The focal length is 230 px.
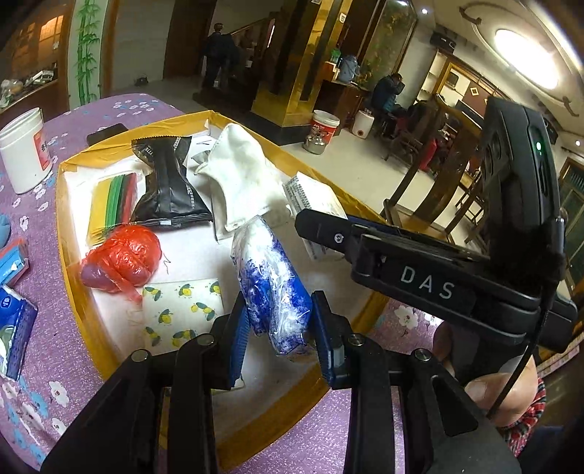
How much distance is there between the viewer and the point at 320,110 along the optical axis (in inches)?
85.87

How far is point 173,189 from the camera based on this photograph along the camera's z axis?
176 millimetres

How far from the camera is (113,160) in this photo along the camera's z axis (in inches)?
8.50

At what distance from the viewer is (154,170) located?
7.17 inches

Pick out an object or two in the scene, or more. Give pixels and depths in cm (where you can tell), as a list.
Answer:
- purple flowered tablecloth [39, 382]
- red plastic bag [122, 257]: 12.7 cm
- lemon-print pack [181, 310]: 12.0 cm
- yellow tray [73, 276]
- black pouch [168, 190]: 17.3 cm
- white cloth [240, 175]: 18.7 cm

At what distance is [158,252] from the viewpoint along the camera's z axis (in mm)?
154

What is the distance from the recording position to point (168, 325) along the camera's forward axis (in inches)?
4.48

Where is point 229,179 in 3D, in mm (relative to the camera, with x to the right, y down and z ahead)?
(-44, -52, 187)

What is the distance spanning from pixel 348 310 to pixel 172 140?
243 millimetres

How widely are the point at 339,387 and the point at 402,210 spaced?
3.222 feet

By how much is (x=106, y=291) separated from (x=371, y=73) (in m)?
3.82

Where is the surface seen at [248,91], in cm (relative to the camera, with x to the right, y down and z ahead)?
(-40.6, -187.7, 240.1)

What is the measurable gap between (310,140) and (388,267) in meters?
2.22

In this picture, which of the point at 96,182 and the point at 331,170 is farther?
the point at 331,170

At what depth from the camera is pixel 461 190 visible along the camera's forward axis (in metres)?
2.86

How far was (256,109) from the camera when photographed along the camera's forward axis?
6.443ft

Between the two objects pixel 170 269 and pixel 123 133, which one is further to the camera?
pixel 123 133
